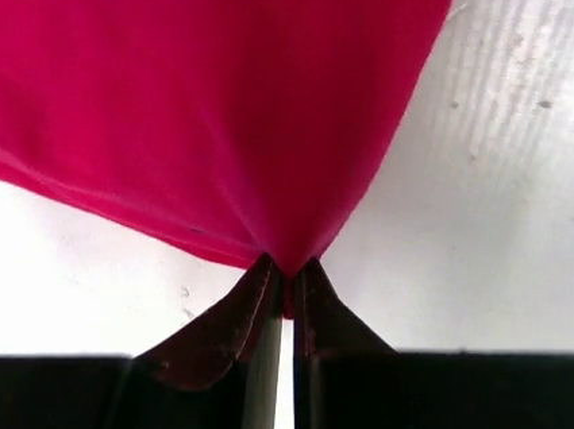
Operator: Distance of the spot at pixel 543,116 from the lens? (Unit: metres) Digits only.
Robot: 0.145
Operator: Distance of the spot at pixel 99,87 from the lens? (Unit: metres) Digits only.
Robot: 0.139
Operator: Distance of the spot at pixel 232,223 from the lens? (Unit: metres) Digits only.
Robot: 0.149
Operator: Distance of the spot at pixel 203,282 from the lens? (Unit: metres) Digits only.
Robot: 0.191
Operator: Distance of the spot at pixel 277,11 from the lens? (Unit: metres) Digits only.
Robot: 0.121
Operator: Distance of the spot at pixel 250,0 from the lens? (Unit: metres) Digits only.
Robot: 0.122
